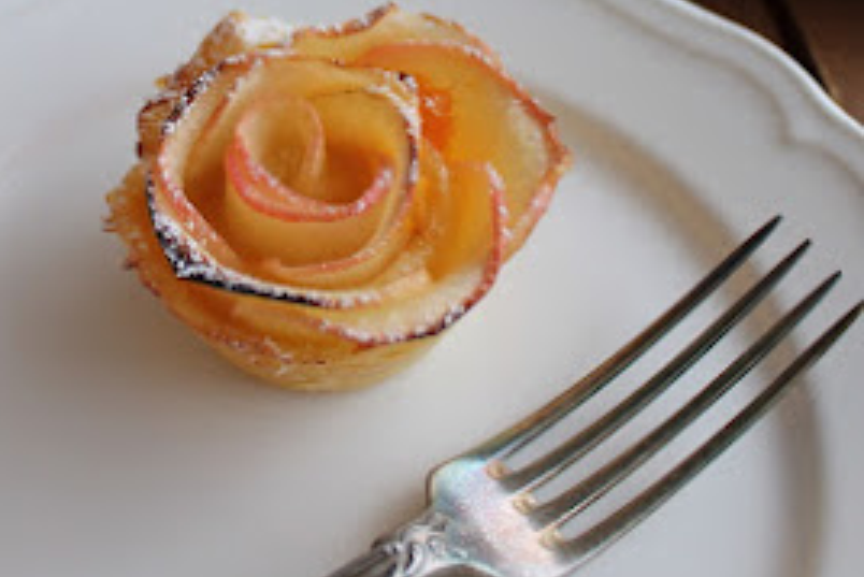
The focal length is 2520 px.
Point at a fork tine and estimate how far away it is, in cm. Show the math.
Location: (623, 352)
Edges: (485, 459), (778, 224)
Size in pixels = sqrt((778 - 485)^2 + (459 - 224)^2) = 376 px
Real size: about 5.7 cm
Depth = focal length * real size / size in pixels = 2520 * 5.7 / 376 = 38.2 cm
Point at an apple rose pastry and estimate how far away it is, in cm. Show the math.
Location: (333, 191)
Edges: (130, 249), (552, 127)
Size in pixels = sqrt((552 - 130)^2 + (249 - 127)^2) = 439 px
Real size: about 6.7 cm
Depth = focal length * real size / size in pixels = 2520 * 6.7 / 439 = 38.5 cm
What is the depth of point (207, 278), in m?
0.369
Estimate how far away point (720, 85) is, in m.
0.434
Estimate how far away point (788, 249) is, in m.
0.408
